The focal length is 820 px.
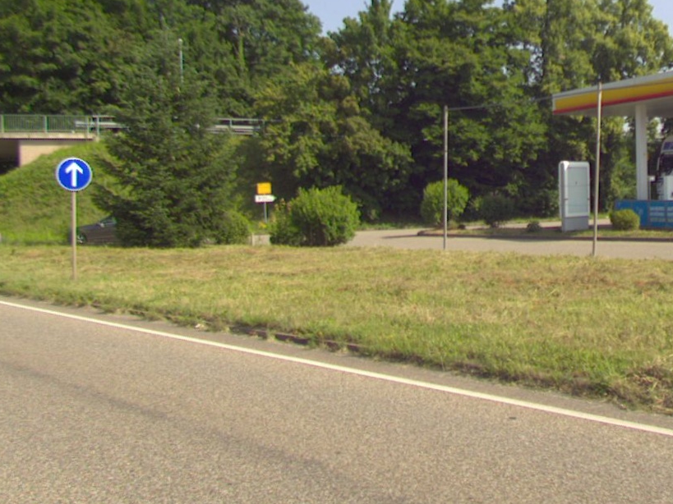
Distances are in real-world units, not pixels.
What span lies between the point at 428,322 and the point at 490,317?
730mm

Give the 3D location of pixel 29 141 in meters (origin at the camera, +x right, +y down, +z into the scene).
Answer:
(-17.77, -6.49, 52.71)

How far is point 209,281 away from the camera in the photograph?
54.0 feet

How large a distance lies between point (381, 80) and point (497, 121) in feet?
28.6

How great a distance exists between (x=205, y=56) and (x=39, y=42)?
1166cm

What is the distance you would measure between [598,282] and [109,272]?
1107 cm

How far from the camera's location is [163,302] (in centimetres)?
1316

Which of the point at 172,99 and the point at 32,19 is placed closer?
the point at 172,99

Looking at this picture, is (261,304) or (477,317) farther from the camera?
(261,304)

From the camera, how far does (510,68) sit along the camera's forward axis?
52808mm

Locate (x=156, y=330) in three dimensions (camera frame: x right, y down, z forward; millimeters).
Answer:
(-2320, 994, 11664)

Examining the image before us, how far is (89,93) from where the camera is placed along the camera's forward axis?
6298 cm

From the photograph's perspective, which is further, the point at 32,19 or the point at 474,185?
the point at 32,19

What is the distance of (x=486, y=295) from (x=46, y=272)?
12.1 metres

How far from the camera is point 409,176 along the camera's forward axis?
155 feet

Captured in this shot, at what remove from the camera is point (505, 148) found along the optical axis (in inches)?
1794

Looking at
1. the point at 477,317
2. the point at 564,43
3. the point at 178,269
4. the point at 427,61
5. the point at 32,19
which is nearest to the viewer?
the point at 477,317

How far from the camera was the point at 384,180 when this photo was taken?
154ft

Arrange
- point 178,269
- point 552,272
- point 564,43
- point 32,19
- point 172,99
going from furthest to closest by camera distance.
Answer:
point 32,19, point 564,43, point 172,99, point 178,269, point 552,272

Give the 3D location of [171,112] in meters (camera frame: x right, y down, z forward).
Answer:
(-5.57, -4.72, 29.76)

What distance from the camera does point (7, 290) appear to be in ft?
55.4

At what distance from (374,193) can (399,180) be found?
1790mm

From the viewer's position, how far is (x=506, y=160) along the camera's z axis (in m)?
45.1
